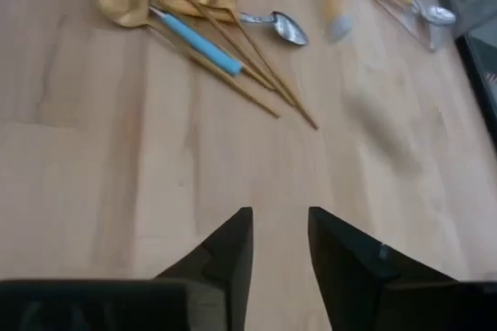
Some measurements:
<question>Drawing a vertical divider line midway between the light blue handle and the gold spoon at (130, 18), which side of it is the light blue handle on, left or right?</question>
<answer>Right</answer>
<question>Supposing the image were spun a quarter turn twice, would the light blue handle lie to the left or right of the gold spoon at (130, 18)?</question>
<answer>Left</answer>
